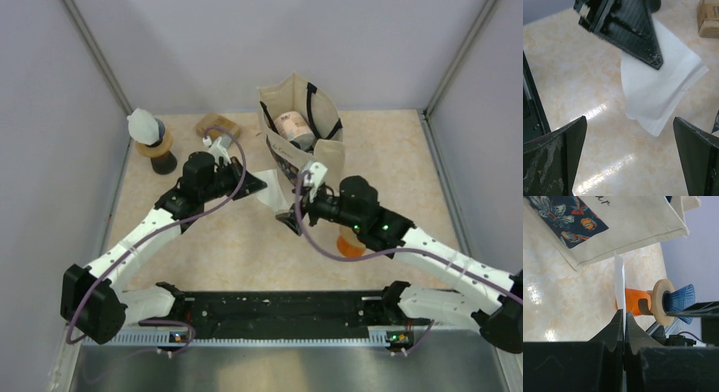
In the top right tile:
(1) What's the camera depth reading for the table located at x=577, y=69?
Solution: 48.2 cm
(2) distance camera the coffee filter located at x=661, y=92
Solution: 19.3 cm
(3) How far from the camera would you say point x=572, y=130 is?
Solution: 11.7 cm
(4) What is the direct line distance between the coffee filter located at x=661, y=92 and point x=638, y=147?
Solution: 21.2 cm
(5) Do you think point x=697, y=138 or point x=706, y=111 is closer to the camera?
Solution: Point x=697, y=138
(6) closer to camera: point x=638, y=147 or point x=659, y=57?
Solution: Point x=659, y=57
